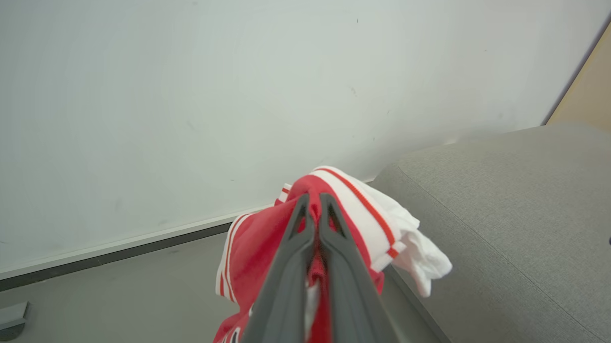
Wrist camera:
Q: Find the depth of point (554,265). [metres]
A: It's about 0.362 m away.
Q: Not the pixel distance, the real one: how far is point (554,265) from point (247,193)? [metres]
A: It comes to 0.700 m.
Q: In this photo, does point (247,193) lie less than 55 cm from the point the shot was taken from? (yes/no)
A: no
